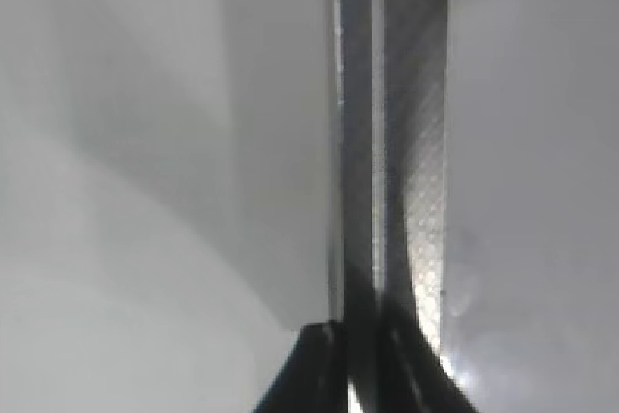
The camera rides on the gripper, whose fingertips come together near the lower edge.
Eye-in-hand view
For a straight-on approach to the metal frame strip near (394, 80), what lateral and vertical repositioning does the gripper need first in centimetres? Positive means right and down.
[+0.4, -5.1]
Would the hand remain short of the metal frame strip near (394, 80) following a 3 centimeters forward move along its axis? (Y/N)
N
